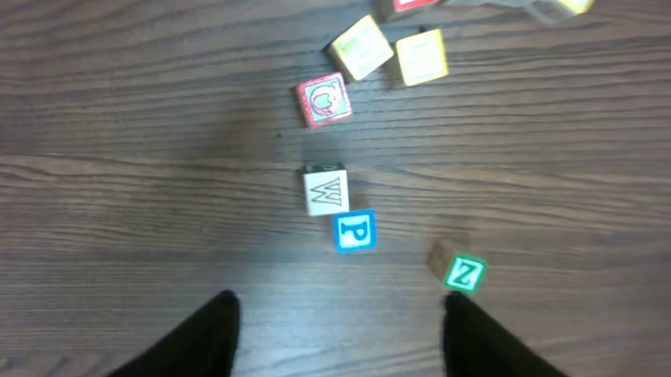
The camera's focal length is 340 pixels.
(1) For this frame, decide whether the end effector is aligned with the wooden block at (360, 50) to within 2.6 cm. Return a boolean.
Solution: false
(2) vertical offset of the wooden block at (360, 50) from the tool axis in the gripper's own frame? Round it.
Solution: up by 6 cm
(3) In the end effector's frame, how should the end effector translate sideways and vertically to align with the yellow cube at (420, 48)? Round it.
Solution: right by 5 cm and up by 6 cm
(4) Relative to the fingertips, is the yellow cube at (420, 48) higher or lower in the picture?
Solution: higher
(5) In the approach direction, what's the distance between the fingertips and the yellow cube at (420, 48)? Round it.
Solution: around 16 cm
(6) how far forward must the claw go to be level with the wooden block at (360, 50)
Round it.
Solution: around 16 cm
